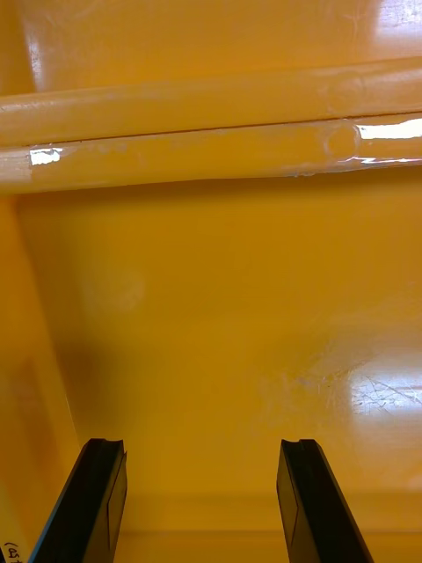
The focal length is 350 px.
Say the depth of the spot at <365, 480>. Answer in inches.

9.6 in.

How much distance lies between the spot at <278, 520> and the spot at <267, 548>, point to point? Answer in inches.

0.9 in.

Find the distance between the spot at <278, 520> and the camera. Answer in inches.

10.3 in.

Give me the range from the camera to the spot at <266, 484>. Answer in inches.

9.8 in.

